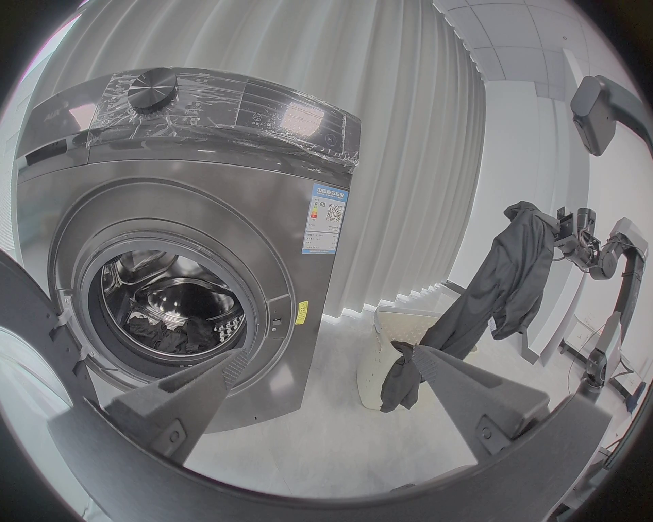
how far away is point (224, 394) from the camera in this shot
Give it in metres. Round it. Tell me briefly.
Relative to the camera, point (224, 394) sits at a depth of 0.07 metres.
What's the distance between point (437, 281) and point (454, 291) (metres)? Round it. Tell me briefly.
distance from point (437, 281) to point (454, 291) is roughly 0.37 metres
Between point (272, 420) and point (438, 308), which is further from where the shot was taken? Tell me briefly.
In this photo, of point (438, 308) and point (272, 420), the more distant one is point (438, 308).
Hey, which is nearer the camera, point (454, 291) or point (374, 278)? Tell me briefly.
In the comparison between point (454, 291) and point (374, 278), the closer to the camera is point (374, 278).
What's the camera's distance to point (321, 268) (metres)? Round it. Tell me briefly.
From where the picture was taken, point (321, 268) is about 0.31 metres away.
